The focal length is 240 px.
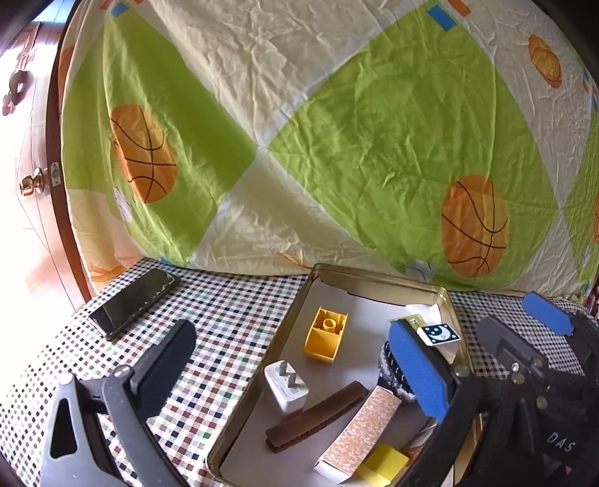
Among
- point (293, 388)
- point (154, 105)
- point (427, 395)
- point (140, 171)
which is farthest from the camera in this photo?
point (140, 171)

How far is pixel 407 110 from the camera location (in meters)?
0.22

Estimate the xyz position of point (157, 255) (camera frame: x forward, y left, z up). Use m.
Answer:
(0.353, 0.248, -0.019)

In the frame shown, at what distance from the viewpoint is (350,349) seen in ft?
0.78

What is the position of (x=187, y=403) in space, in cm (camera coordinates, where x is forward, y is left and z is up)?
(16.3, 10.6, -15.1)

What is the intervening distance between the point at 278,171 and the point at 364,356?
0.25m

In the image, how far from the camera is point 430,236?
0.927 ft

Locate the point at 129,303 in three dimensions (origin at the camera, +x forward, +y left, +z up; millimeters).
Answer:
(263, 245, -83)

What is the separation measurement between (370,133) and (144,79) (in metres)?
0.33

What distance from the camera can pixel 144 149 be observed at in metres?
0.27

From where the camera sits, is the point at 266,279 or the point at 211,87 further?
the point at 266,279

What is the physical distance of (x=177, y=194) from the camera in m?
0.31

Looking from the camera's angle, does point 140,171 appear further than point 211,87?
Yes

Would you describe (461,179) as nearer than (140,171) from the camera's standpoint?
Yes

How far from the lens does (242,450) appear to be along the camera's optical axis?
0.405 ft

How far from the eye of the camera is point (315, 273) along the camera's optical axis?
32.2cm

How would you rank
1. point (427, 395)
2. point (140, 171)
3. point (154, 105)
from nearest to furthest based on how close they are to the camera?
point (427, 395), point (154, 105), point (140, 171)

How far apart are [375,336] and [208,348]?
0.20 m

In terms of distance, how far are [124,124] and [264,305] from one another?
35.0cm

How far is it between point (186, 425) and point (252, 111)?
0.34 metres

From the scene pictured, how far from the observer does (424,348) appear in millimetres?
79

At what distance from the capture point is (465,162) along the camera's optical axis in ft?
0.77

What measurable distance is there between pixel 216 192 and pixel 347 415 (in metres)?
0.31
